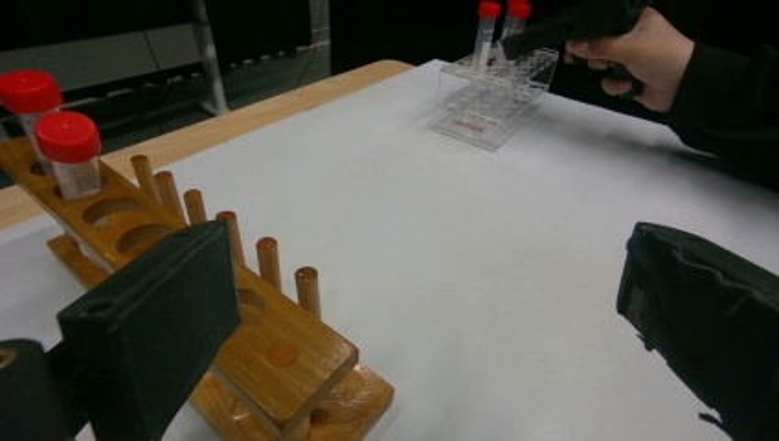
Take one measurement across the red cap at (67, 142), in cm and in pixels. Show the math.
Actual size ≈ 2.2 cm
Opposite edges: (67, 111), (67, 162)
Size in pixels = 162 - 111 = 51 px
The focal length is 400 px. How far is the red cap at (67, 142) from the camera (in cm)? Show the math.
Depth = focal length × actual size / size in pixels = 400 × 2.2 / 51 = 17.3 cm
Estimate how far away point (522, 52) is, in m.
0.430
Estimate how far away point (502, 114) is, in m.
0.429
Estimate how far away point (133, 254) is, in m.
0.170
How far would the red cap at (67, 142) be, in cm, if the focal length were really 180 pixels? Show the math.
Depth = focal length × actual size / size in pixels = 180 × 2.2 / 51 = 7.8 cm
